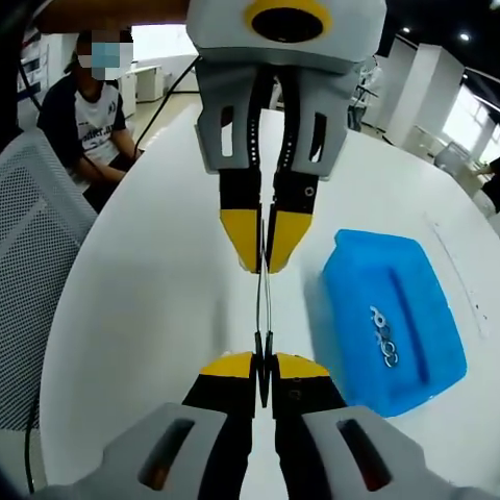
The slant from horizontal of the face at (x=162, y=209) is 0°.
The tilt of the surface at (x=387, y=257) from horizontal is 86°.
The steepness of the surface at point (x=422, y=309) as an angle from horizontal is 84°.
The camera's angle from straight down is 40°.
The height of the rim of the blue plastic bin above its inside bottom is 5 cm.
